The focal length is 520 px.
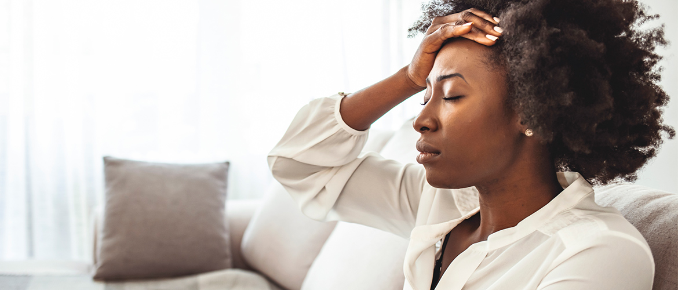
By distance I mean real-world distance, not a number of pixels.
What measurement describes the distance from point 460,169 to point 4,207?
2421 millimetres

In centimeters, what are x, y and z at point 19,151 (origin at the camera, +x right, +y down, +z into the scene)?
(-149, 3, 243)

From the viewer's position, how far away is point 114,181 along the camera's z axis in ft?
6.60

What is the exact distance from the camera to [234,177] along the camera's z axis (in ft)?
8.93

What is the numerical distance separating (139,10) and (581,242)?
2.34 meters

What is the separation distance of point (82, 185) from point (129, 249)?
0.80 meters

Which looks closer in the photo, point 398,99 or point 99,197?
point 398,99

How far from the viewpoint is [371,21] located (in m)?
2.71

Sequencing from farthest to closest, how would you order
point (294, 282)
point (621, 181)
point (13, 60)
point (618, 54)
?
point (13, 60) > point (294, 282) > point (621, 181) > point (618, 54)

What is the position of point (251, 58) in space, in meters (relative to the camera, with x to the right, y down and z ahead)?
(-0.45, -0.44, 2.64)

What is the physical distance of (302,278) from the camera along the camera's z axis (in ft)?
5.57

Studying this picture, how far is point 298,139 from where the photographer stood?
1.18m

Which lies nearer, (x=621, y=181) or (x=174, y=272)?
(x=621, y=181)

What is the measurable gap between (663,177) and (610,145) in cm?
77

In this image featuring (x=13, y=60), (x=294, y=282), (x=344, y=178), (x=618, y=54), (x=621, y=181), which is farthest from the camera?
(x=13, y=60)

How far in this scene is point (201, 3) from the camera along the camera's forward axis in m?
2.56

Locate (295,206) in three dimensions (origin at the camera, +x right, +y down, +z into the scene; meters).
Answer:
(-0.15, 0.22, 1.85)

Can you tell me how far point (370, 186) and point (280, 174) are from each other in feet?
0.69

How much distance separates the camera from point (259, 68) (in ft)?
8.73

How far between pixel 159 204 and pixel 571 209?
5.16ft

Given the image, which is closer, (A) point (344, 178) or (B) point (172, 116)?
(A) point (344, 178)

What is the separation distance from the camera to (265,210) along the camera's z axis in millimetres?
1966

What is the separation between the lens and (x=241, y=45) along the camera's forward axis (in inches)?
104
